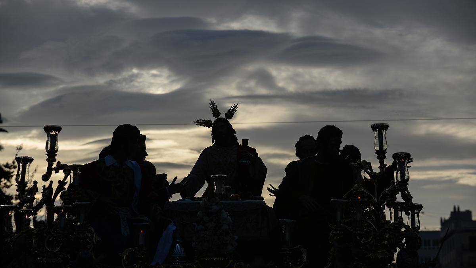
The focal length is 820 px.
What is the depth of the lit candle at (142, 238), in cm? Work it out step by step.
Edge pixels: (142, 229), (141, 249)
True size ≈ 37.5 cm
Size in pixels = √((142 − 141)² + (249 − 229)²) = 20 px
Depth = focal length × true size ÷ size in pixels = 820 × 37.5 ÷ 20 = 1537.5 cm
